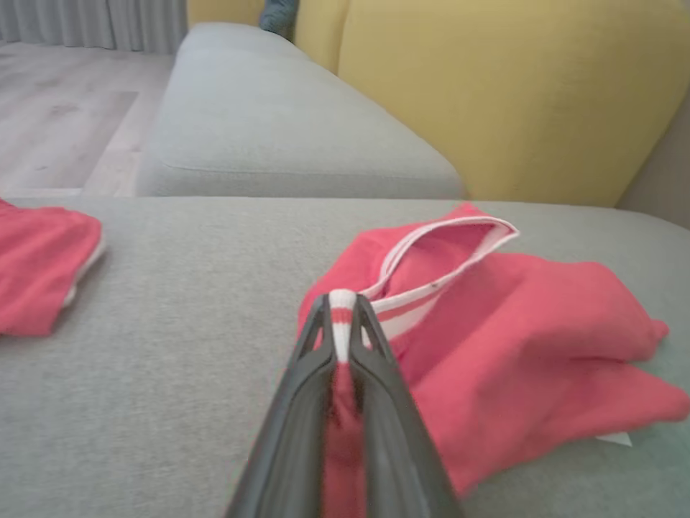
Query: Tell me how far it is between the garment at (527, 339) and the spot at (140, 254). Report lengths in inches.
Result: About 10.0 in
Query: What's the z-distance of the garment at (527, 339) from the camera in inches?
Result: About 6.3 in
Query: Work out which of the spot at (140, 254) and the spot at (546, 44) is closer to the camera.
Result: The spot at (140, 254)
Query: How far from the camera would you say the spot at (148, 87) is in inches?
Result: About 81.1 in
Query: For this image, determine the depth of the spot at (387, 145). Report lengths in inches.
Result: About 25.6 in
